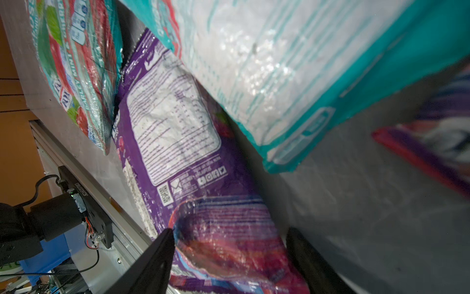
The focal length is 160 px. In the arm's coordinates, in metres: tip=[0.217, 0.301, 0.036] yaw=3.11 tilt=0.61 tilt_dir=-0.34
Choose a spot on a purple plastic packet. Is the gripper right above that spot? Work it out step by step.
Purple plastic packet: at (178, 142)
Where the gripper would land: (227, 236)
Offset right in the picture ~ -0.028 m
Offset up in the picture ~ 0.050 m
Picture right, in the arm's axes = (cos(yaw), sin(yaw)) = (cos(3.11), sin(3.11)) = (-1.000, 0.032)
Picture up, in the arm's axes = (-sin(yaw), cos(yaw)) = (-0.032, -1.000)
Move = offset right * picture right + offset up * picture up = -0.028 * (-1.000, 0.032) + 0.050 * (-0.032, -1.000) = (0.026, -0.051) m
Target = tip + move = (0.217, 0.301) + (0.026, -0.051) = (0.243, 0.250) m
Distance to move = sqrt(0.026**2 + (-0.051)**2) = 0.057 m
Lined up (within 0.02 m)? 0.057 >= 0.02, so no
